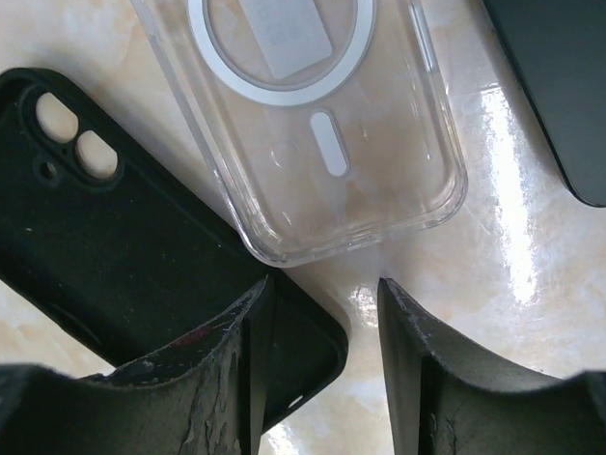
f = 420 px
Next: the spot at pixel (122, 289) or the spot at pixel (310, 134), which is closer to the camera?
spot at pixel (310, 134)
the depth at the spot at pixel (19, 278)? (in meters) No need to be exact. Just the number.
0.17
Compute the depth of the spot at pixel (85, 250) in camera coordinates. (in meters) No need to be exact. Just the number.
0.16
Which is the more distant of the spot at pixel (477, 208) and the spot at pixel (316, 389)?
spot at pixel (316, 389)
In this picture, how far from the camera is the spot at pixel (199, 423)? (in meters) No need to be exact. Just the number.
0.06
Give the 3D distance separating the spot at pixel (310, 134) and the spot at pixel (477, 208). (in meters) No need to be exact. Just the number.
0.06
